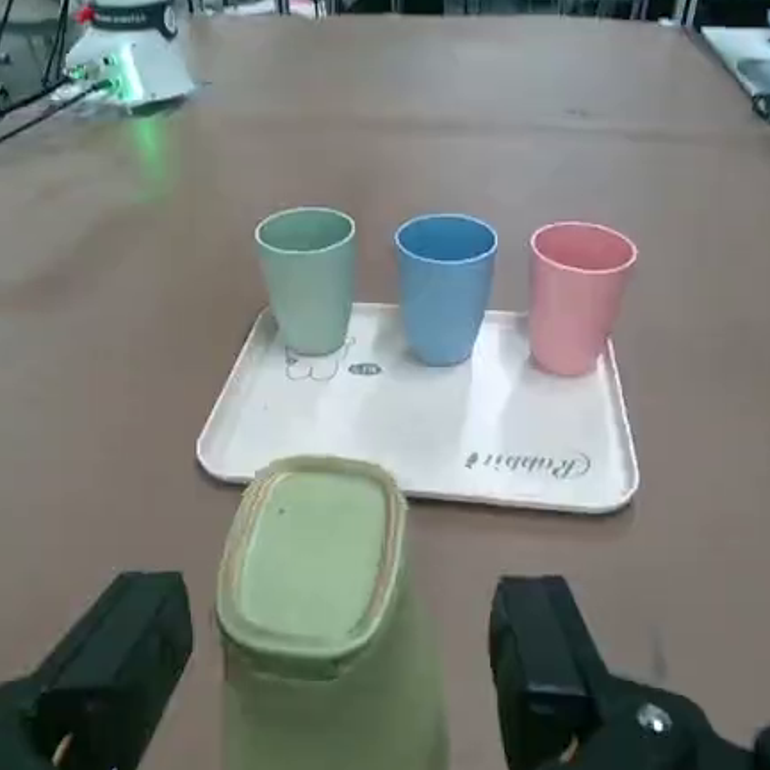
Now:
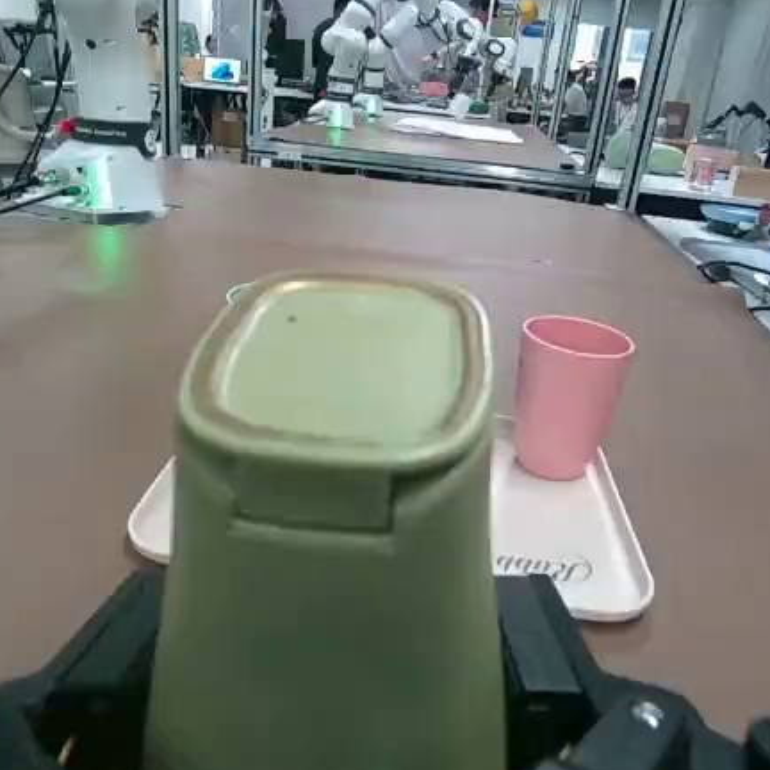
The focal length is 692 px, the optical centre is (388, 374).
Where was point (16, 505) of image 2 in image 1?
[107, 434]
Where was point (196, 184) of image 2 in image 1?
[225, 51]
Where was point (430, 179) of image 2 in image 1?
[474, 1]
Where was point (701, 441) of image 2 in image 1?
[714, 322]
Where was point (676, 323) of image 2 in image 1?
[714, 180]
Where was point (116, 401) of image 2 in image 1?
[174, 325]
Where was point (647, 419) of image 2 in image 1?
[665, 301]
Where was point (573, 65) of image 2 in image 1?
out of view
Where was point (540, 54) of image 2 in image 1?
out of view
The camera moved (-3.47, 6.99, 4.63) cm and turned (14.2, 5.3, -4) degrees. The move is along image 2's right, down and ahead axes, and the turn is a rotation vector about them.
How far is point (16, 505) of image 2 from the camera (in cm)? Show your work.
In image 1: (107, 434)
Lens distortion: small
With the camera's turn undone = (107, 434) rotated by (-14.2, -5.3, 4) degrees = (2, 597)
Disparity in y = 597 - 505 = 92 px
Pixels from centre = 597 - 374 = 223 px
Depth = (focal length * move down - pixels from centre * move ahead) / disparity = (692 * 6.99 - 223 * 4.63) / 92 = (4837.08 - 1032.49) / 92 = 3804.59 / 92 = 41.4 cm
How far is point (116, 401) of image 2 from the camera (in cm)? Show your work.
In image 1: (174, 325)
Lens distortion: small
With the camera's turn undone = (174, 325) rotated by (-14.2, -5.3, 4) degrees = (97, 481)
Disparity in y = 481 - 401 = 80 px
Pixels from centre = 481 - 374 = 107 px
Depth = (focal length * move down - pixels from centre * move ahead) / disparity = (692 * 6.99 - 107 * 4.63) / 80 = (4837.08 - 495.41) / 80 = 4341.67 / 80 = 54.3 cm
